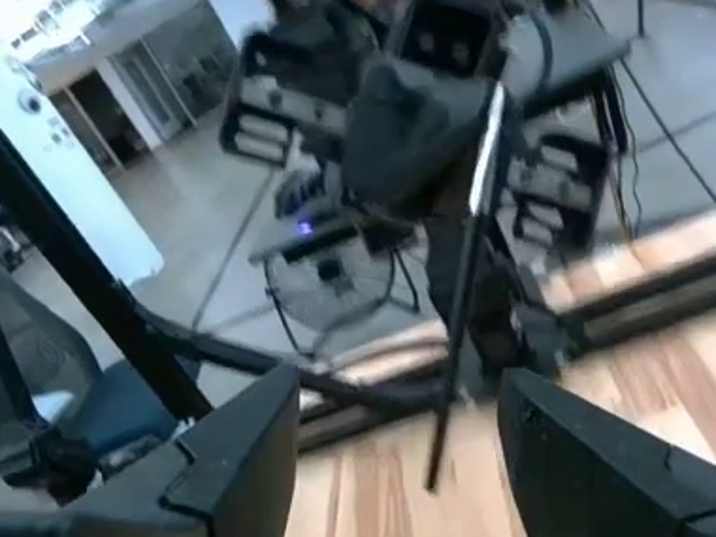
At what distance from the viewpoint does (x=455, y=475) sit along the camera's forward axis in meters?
0.603

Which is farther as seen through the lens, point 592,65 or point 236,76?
point 592,65

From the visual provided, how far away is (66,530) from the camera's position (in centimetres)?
3.5

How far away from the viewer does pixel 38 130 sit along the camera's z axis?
12.728 ft

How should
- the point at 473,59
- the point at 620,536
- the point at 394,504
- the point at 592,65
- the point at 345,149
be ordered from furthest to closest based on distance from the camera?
the point at 592,65
the point at 394,504
the point at 473,59
the point at 345,149
the point at 620,536

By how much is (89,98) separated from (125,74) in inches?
16.64

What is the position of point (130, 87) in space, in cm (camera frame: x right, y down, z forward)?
(-196.0, -155.4, 525.5)

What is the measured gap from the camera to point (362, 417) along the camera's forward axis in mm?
723

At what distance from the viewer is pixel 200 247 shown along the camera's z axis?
14.518ft

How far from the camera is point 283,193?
1.419 meters

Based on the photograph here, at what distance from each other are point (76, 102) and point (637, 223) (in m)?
4.950

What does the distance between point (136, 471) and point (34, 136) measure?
4.392 meters

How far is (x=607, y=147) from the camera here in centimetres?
29.6

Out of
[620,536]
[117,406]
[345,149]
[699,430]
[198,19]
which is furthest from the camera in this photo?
[198,19]

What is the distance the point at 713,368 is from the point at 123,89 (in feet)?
17.963

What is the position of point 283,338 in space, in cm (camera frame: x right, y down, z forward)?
(-34.0, 32.0, 277.2)

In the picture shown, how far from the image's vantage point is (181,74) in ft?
17.473

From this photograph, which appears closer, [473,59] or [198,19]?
[473,59]

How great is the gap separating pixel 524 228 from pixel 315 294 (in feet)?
7.469

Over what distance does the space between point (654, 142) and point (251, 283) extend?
2161mm

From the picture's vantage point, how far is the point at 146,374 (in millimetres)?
681

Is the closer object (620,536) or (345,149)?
(620,536)

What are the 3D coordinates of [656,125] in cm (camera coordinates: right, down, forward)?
(141.5, -67.7, 294.4)
